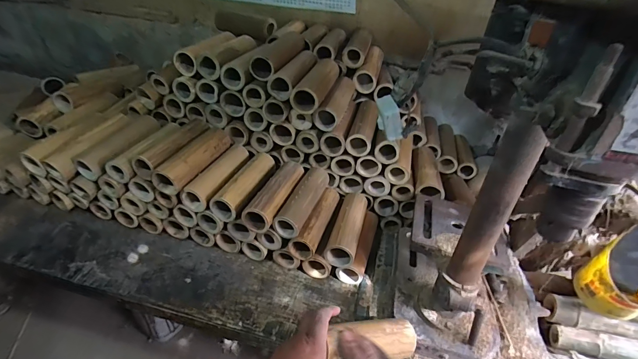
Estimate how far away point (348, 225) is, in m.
0.664
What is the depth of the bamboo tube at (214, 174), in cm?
69.1
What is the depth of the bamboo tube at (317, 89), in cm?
70.2
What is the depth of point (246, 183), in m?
0.658
